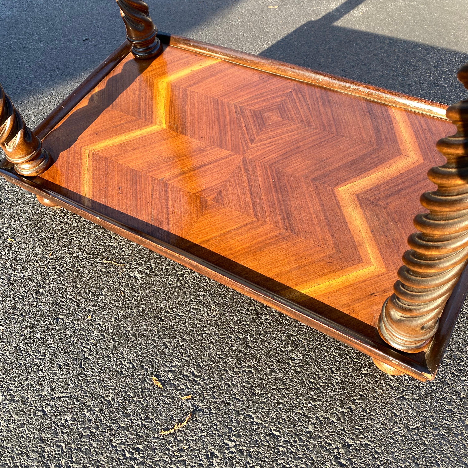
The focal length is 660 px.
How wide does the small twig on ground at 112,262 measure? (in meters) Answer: 0.006 meters
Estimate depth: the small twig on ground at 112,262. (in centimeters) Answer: 102.9 centimeters
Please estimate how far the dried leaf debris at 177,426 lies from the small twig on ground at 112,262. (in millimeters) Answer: 284 millimeters
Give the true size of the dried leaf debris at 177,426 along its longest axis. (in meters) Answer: 0.045 meters
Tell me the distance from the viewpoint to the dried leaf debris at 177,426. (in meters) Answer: 0.874 meters
